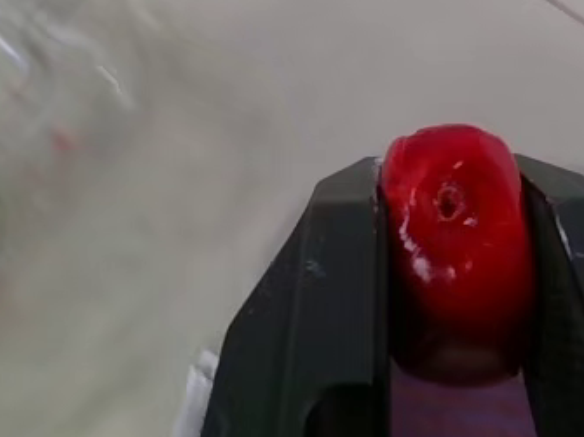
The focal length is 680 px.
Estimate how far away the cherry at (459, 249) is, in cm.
7.6
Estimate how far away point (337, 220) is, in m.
0.07
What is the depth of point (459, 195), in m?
0.07
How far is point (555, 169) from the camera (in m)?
0.08
